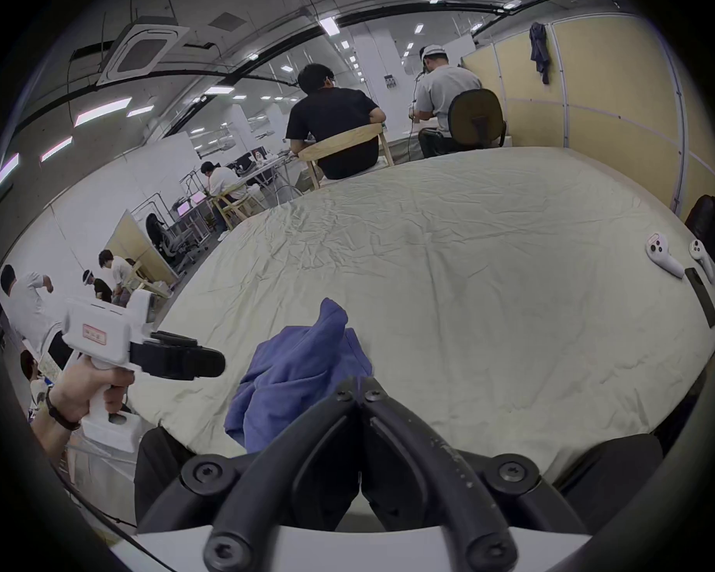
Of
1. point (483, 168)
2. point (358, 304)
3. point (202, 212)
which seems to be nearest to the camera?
point (358, 304)

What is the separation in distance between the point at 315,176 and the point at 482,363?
4.750ft

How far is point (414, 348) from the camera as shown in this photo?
28.2 centimetres

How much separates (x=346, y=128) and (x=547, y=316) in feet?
4.111

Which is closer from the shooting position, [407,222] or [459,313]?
[459,313]

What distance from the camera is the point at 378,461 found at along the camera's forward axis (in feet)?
0.231

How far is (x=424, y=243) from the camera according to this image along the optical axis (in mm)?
437

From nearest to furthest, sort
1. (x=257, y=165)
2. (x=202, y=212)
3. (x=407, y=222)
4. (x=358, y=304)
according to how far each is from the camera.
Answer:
(x=358, y=304), (x=407, y=222), (x=257, y=165), (x=202, y=212)

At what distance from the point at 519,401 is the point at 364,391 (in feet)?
0.703

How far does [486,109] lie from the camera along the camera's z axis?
87.9 cm

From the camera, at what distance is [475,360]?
0.237 m

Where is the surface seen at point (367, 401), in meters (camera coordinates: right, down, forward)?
(0.004, 0.047, 0.081)

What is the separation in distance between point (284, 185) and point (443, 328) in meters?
2.065

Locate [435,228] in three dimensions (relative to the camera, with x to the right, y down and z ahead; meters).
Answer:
(0.173, -0.128, 0.462)

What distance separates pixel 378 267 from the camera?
1.419ft

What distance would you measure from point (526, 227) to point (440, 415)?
0.405 meters

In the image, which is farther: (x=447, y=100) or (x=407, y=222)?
(x=447, y=100)

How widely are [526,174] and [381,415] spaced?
823 mm

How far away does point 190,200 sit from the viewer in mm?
2951

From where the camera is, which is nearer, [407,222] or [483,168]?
[407,222]

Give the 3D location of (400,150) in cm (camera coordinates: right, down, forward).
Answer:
(37.8, -119.9, 168.3)

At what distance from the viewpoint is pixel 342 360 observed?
0.252 metres

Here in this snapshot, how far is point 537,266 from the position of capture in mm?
288
